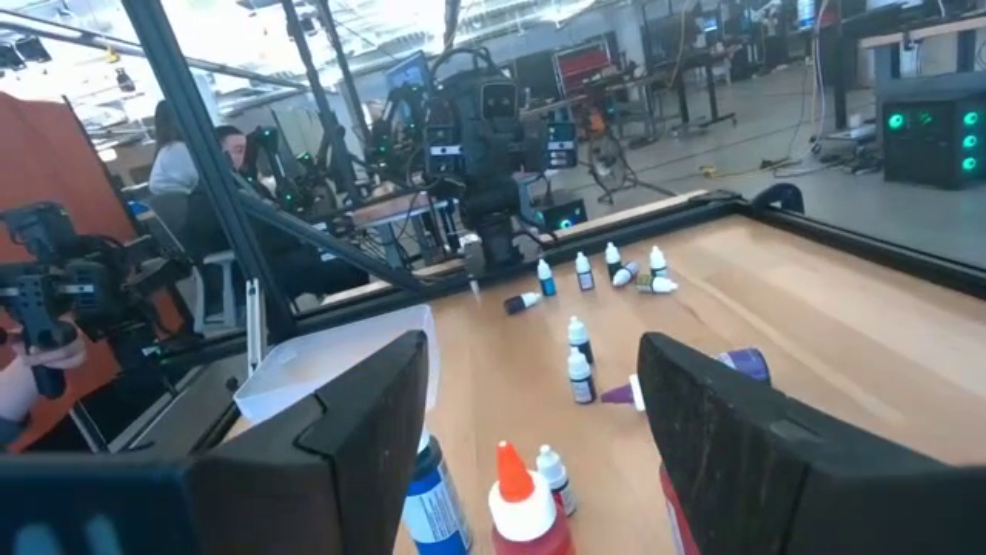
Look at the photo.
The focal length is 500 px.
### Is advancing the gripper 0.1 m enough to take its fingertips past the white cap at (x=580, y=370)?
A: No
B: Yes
A: No

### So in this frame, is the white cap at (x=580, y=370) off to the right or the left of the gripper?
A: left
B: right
B: right

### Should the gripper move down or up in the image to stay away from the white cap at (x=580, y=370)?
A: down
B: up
B: up

